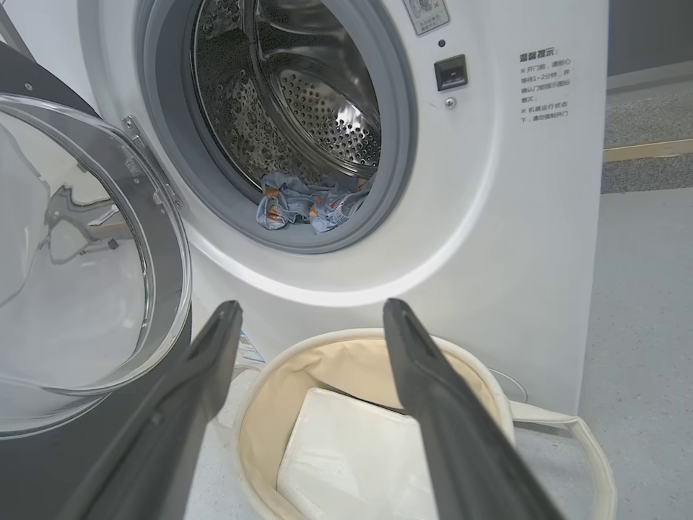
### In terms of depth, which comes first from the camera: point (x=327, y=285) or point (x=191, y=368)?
For point (x=327, y=285) versus point (x=191, y=368), closer to the camera is point (x=191, y=368).

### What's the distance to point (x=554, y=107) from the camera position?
Point (x=554, y=107) appears at a camera distance of 26.6 centimetres.

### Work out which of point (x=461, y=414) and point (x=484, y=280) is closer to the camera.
For point (x=461, y=414) versus point (x=484, y=280), closer to the camera is point (x=461, y=414).

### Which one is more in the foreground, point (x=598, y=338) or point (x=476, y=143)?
Depth-wise, of point (x=598, y=338) and point (x=476, y=143), the nearer is point (x=476, y=143).

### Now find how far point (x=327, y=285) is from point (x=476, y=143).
The distance of point (x=476, y=143) from point (x=327, y=285) is about 28.7 centimetres.

